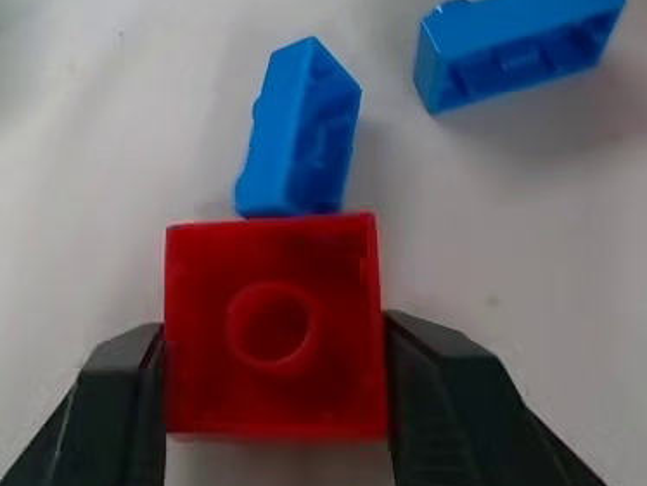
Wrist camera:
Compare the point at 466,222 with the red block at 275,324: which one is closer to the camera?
the red block at 275,324
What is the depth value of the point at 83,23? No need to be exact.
It's about 0.15 meters away.
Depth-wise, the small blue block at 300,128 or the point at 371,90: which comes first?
I'd say the small blue block at 300,128.
